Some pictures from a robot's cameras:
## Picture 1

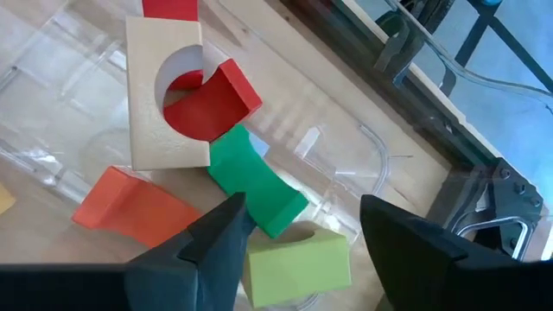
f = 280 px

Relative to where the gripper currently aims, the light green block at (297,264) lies 2 mm to the left and 54 mm down.
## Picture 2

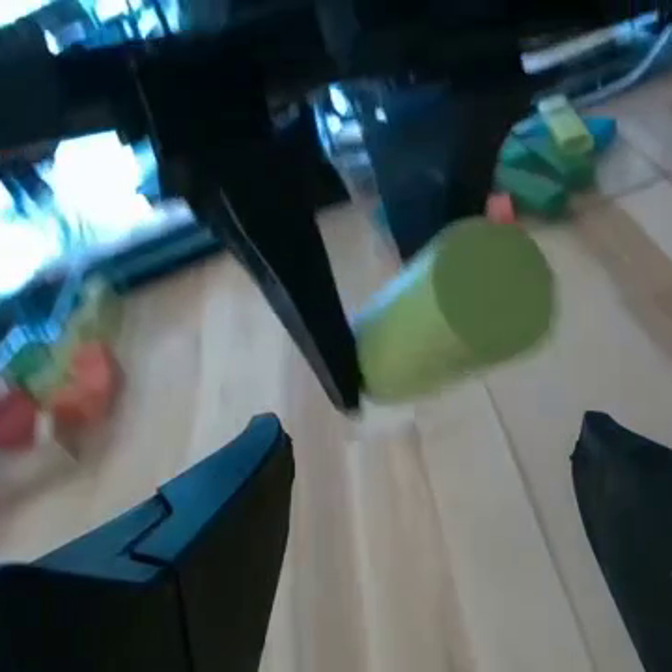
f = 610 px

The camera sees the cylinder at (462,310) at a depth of 118 mm.
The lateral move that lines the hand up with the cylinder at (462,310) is 7 mm to the right.
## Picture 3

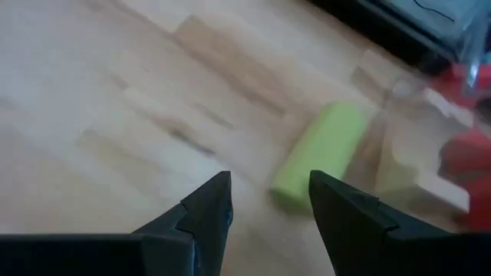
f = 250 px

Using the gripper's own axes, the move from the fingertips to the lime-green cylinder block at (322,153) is 28 mm to the right, 2 mm up and 26 mm forward.
